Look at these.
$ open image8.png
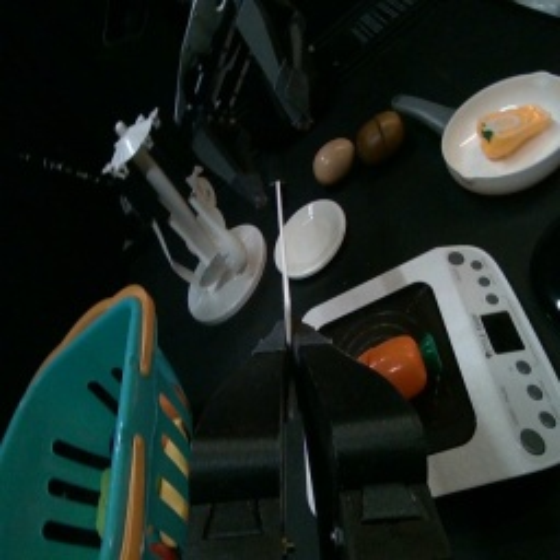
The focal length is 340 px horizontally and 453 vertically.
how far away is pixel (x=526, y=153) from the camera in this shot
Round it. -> Pixel (x=526, y=153) sits about 15 in away.
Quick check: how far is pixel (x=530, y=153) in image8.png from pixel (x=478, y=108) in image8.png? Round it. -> Approximately 3 in.
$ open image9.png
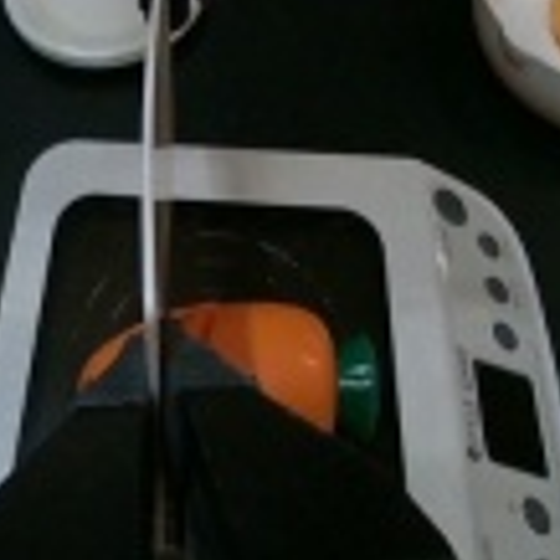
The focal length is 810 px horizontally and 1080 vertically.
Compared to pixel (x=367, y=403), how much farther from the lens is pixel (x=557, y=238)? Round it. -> Pixel (x=557, y=238) is 4 in farther back.
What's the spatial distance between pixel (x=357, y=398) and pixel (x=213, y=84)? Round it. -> Around 7 in, point to point.
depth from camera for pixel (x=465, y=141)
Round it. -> Close to 16 in.
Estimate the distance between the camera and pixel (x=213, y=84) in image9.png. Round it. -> It's about 16 in away.
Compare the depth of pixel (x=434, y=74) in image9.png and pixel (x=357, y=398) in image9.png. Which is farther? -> Farther: pixel (x=434, y=74) in image9.png
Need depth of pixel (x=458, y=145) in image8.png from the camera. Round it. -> Roughly 17 in.
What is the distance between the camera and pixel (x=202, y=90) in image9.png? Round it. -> Estimated at 16 in.
